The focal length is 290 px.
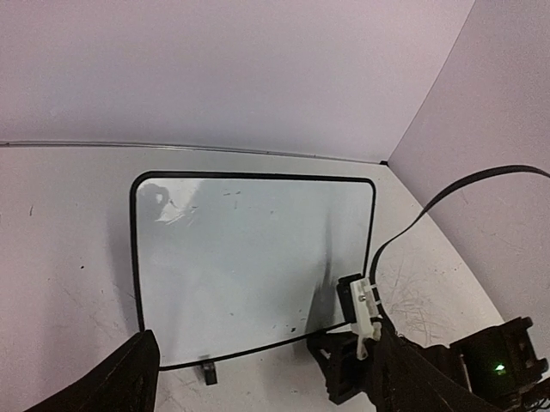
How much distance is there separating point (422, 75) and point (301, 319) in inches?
30.53

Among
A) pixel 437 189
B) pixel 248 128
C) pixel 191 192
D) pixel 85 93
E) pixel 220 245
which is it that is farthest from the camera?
pixel 437 189

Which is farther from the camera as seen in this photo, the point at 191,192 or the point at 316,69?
the point at 316,69

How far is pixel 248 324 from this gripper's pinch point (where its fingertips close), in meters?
0.243

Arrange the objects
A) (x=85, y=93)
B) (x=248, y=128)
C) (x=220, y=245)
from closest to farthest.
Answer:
1. (x=220, y=245)
2. (x=85, y=93)
3. (x=248, y=128)

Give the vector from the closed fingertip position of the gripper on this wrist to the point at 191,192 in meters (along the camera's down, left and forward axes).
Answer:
(-0.059, 0.069, 0.163)

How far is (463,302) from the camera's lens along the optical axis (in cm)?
53.6

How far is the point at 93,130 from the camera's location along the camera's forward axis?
56.2 cm

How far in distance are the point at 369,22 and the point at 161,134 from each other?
0.564 m

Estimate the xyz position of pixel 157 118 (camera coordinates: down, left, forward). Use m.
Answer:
(-0.184, 0.245, 0.604)

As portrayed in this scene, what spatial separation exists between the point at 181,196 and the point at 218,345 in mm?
178

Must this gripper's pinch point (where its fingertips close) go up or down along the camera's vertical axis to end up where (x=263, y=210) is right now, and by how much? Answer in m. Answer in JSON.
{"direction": "up", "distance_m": 0.042}

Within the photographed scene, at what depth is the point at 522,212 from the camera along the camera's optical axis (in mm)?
536

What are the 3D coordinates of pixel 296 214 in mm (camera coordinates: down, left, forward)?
(15, -32, 322)

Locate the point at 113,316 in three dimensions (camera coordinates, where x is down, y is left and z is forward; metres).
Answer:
(0.147, 0.197, 0.317)

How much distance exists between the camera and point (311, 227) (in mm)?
337

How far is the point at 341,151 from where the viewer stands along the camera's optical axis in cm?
85.9

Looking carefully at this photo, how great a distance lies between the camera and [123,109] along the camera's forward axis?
0.560 m

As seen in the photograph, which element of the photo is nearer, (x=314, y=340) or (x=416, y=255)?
(x=314, y=340)

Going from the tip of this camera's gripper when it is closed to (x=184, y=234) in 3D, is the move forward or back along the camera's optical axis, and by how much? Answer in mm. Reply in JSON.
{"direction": "forward", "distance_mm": 168}

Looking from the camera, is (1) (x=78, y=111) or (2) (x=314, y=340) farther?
(1) (x=78, y=111)

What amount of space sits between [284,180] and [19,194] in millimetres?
461

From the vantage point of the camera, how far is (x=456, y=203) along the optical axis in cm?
71.9

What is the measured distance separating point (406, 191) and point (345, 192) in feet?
1.902

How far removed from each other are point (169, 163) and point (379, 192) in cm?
54.6

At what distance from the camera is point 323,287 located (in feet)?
1.205

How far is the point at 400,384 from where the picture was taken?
0.228 feet
